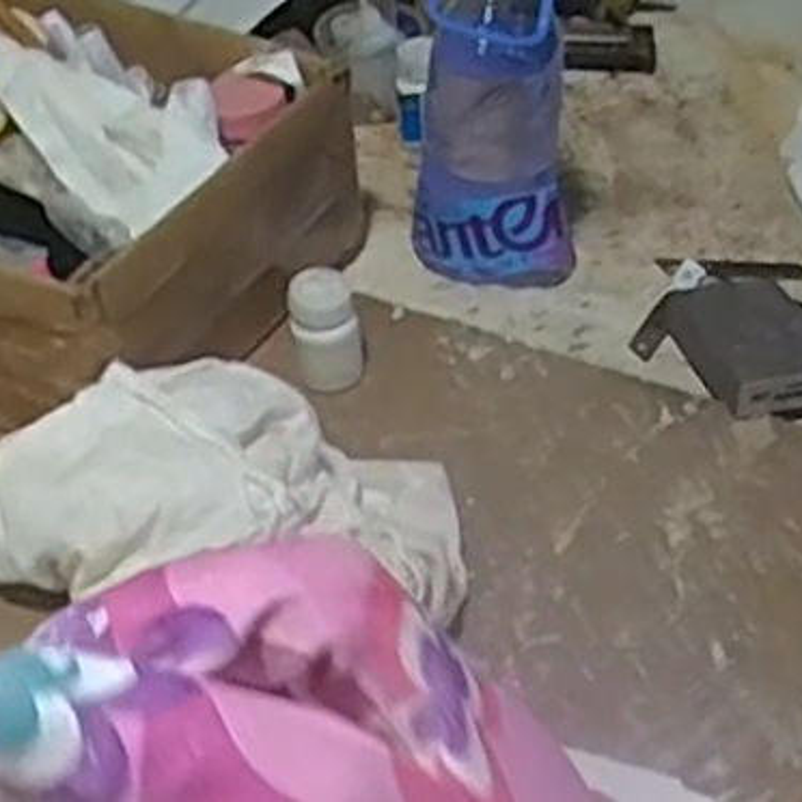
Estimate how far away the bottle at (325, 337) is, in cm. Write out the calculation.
Edge pixels: (311, 267), (340, 391)
Real size ≈ 7.2 cm
Size in the image = √((340 - 311)² + (391 - 267)²) = 127 px
Focal length ≈ 1370 px
Depth = focal length × real size / size in the image = 1370 × 7.2 / 127 = 77.7 cm
